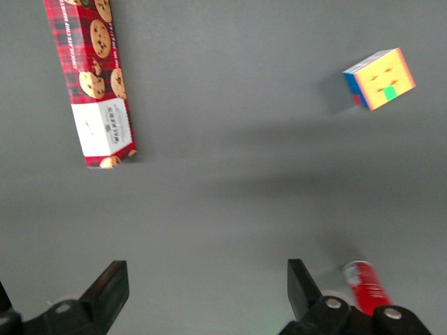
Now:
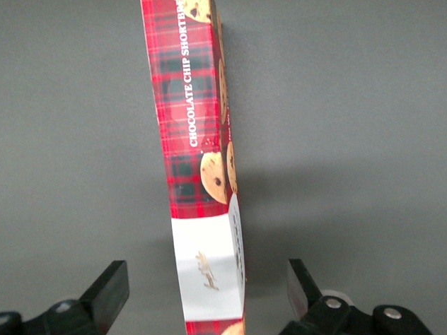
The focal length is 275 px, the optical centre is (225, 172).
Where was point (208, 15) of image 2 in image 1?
[74, 0]
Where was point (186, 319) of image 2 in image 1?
[85, 156]
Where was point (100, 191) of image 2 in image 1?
[49, 95]
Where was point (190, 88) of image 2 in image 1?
[70, 39]
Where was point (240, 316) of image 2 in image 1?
[108, 155]
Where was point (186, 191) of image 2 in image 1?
[75, 91]
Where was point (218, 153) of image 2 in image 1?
[88, 73]
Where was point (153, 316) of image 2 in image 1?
[86, 171]
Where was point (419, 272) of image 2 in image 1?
[230, 152]
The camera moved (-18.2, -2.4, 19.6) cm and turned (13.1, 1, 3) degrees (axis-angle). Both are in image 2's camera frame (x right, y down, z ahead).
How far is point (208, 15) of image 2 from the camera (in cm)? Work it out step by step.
In image 1: (74, 0)
Lens distortion: small
With the camera's turn undone = (74, 0) rotated by (-13.1, -1, -3) degrees = (77, 84)
Parallax in x = 77 - 208 = -131 px
Pixels from centre = 77 - 225 = -148 px
Depth = (focal length × move right - pixels from centre × move ahead) / parallax = (275 × (-18.2) - (-148) × 19.6) / (-131) = (-5005 - (-2900.8)) / (-131) = -2104.2 / (-131) = 16.1 cm
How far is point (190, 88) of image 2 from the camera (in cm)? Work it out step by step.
In image 1: (70, 39)
Lens distortion: small
With the camera's turn undone = (70, 39) rotated by (-13.1, -1, -3) degrees = (71, 117)
Parallax in x = 71 - 190 = -119 px
Pixels from centre = 71 - 225 = -154 px
Depth = (focal length × move right - pixels from centre × move ahead) / parallax = (275 × (-18.2) - (-154) × 19.6) / (-119) = (-5005 - (-3018.4)) / (-119) = -1986.6 / (-119) = 16.7 cm
